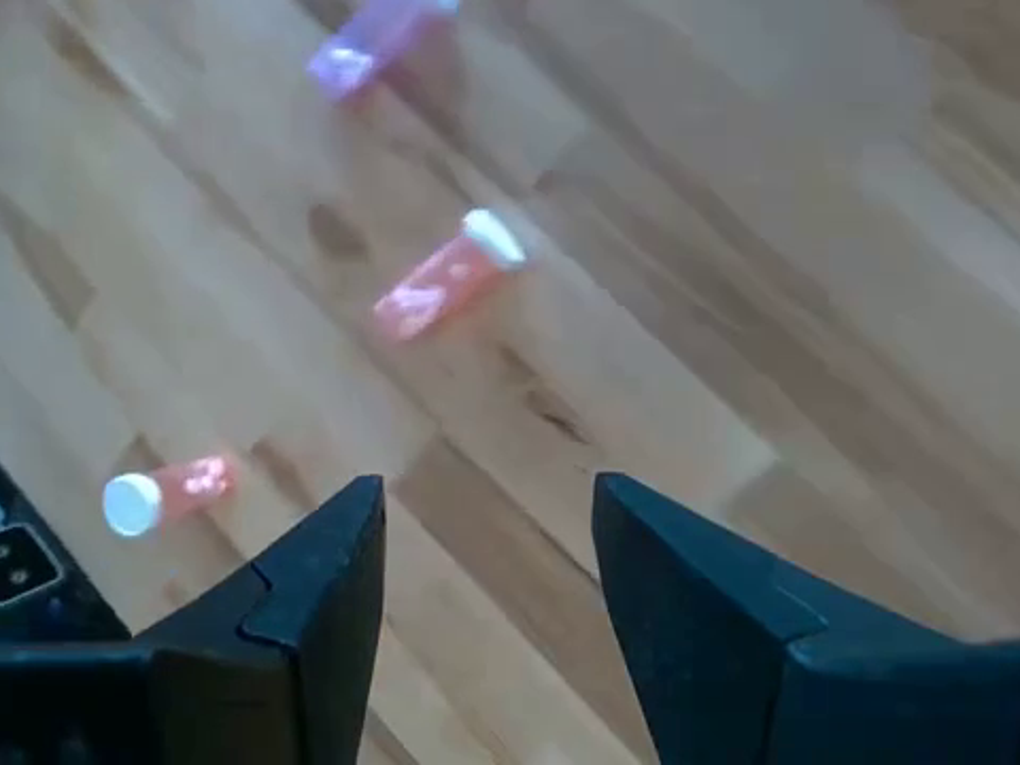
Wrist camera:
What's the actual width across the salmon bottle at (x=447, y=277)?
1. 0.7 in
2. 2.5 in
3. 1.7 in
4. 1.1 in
4

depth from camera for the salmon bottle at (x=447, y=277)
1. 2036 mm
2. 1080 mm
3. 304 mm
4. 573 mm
3

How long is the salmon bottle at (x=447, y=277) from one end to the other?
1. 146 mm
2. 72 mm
2

